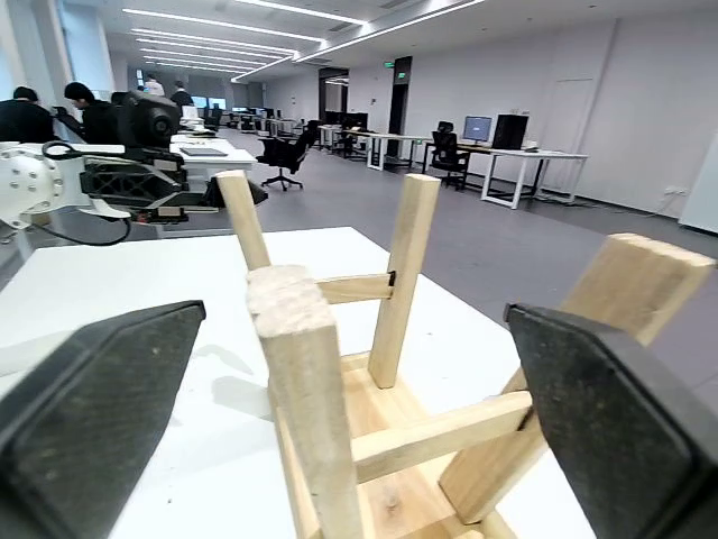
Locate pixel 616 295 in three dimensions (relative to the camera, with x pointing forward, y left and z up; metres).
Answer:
(0.136, -0.103, -0.003)

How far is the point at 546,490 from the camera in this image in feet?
0.94

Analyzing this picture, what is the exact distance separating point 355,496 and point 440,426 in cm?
5.8

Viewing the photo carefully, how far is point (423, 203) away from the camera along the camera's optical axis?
0.26 metres

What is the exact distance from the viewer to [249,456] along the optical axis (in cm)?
29.8

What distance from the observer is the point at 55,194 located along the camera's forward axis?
29.9cm

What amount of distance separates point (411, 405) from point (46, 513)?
0.33 m

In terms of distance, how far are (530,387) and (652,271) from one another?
0.08 meters

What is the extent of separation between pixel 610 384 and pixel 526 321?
30 mm

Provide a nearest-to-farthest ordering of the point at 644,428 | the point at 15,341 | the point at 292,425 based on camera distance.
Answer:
the point at 644,428 < the point at 292,425 < the point at 15,341

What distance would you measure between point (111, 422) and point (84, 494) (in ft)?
0.04

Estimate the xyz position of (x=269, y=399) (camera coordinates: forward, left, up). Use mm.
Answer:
(353, 90, -114)

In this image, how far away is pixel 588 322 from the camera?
7.3cm

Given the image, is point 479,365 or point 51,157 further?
point 479,365

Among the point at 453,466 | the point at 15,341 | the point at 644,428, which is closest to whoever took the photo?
the point at 644,428

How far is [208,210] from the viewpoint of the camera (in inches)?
12.21

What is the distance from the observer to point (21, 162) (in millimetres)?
283

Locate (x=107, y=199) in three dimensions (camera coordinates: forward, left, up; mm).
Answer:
(284, 207, 75)

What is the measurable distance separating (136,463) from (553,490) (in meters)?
0.33

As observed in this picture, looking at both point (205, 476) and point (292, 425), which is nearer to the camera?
point (292, 425)

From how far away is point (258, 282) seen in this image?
0.09m

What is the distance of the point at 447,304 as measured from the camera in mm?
572
